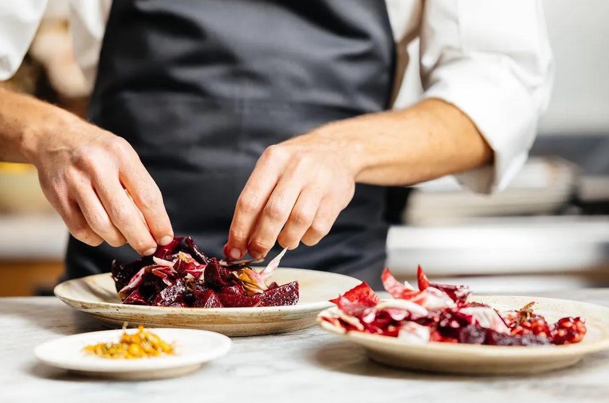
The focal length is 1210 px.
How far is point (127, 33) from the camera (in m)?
1.564
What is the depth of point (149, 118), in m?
1.540
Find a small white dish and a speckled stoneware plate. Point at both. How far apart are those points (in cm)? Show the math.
Small white dish: pixel (139, 367), depth ≈ 92.5 cm
Speckled stoneware plate: pixel (213, 320), depth ≈ 107.2 cm
Offset across the image ≈ 5.1 cm
Depth offset = 107.2 - 92.5 = 14.7 cm
Straight-line distance = √(offset across the image² + depth offset²) = √(5.1² + 14.7²) = 15.6 cm
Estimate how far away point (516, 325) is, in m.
1.021
